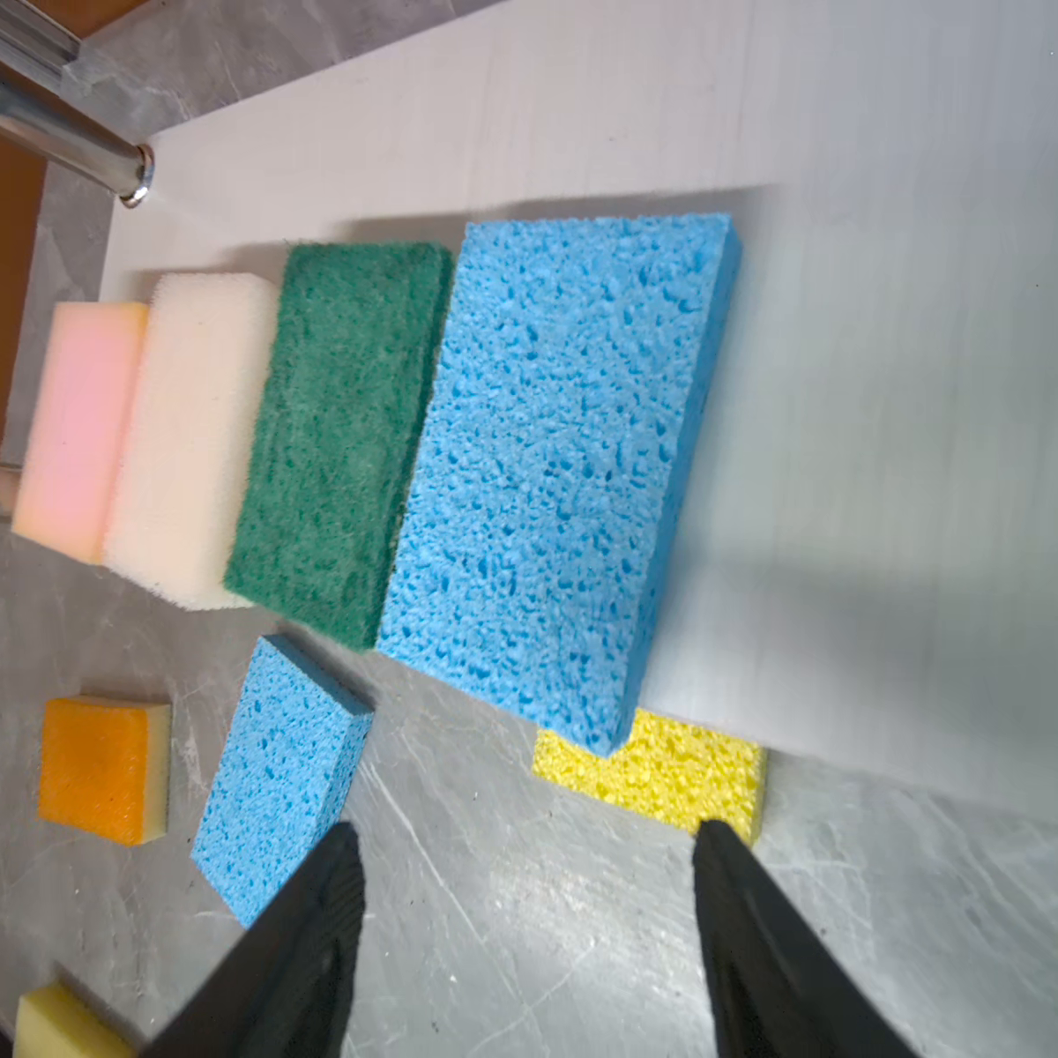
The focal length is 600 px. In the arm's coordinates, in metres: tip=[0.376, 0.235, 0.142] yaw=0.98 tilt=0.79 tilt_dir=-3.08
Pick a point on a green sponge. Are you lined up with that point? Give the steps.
Green sponge: at (361, 314)
Spot straight below the gripper: (701, 724)
Error right in the picture ≈ -0.081 m
Error up in the picture ≈ 0.119 m
Picture right, in the arm's axes = (cos(yaw), sin(yaw)) = (cos(0.98), sin(0.98)) = (0.557, 0.830)
Picture up, in the arm's axes = (-sin(yaw), cos(yaw)) = (-0.830, 0.557)
Move = error right × picture right + error up × picture up = -0.081 × (0.557, 0.830) + 0.119 × (-0.830, 0.557) = (-0.144, -0.001) m
Target = tip + move = (0.376, 0.235) + (-0.144, -0.001) = (0.232, 0.234) m
Length of the move = √((-0.144)² + (-0.001)²) = 0.144 m
Lined up (within 0.02 m)? 0.144 ≥ 0.02, so no
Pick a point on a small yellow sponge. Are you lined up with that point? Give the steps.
Small yellow sponge: at (684, 773)
Spot straight below the gripper: (701, 724)
Error right in the picture ≈ -0.007 m
Error up in the picture ≈ -0.015 m
Picture right, in the arm's axes = (cos(yaw), sin(yaw)) = (cos(0.98), sin(0.98)) = (0.557, 0.830)
Picture up, in the arm's axes = (-sin(yaw), cos(yaw)) = (-0.830, 0.557)
Move = error right × picture right + error up × picture up = -0.007 × (0.557, 0.830) + (-0.015) × (-0.830, 0.557) = (0.009, -0.014) m
Target = tip + move = (0.376, 0.235) + (0.009, -0.014) = (0.385, 0.221) m
Length of the move = √(0.009² + (-0.014)²) = 0.017 m
Lined up (within 0.02 m)? 0.017 < 0.02, so yes
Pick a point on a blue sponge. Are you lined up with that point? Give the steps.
Blue sponge: at (590, 306)
Spot straight below the gripper: (701, 724)
Error right in the picture ≈ -0.007 m
Error up in the picture ≈ 0.105 m
Picture right, in the arm's axes = (cos(yaw), sin(yaw)) = (cos(0.98), sin(0.98)) = (0.557, 0.830)
Picture up, in the arm's axes = (-sin(yaw), cos(yaw)) = (-0.830, 0.557)
Move = error right × picture right + error up × picture up = -0.007 × (0.557, 0.830) + 0.105 × (-0.830, 0.557) = (-0.091, 0.053) m
Target = tip + move = (0.376, 0.235) + (-0.091, 0.053) = (0.285, 0.288) m
Length of the move = √((-0.091)² + 0.053²) = 0.105 m
Lined up (within 0.02 m)? 0.105 ≥ 0.02, so no
